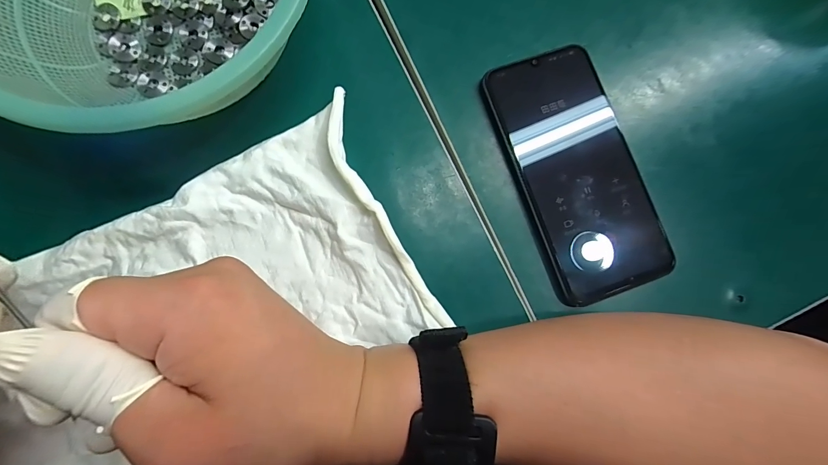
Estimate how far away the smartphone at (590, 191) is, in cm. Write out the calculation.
Edge pixels: (533, 56), (622, 292)
True size across the view ≈ 15.5 cm
Apparent size = √((622 - 533)² + (292 - 56)²) = 252 px
Focal length ≈ 360 px
Distance from the camera = focal length · true size / apparent size = 360 · 15.5 / 252 = 22.1 cm
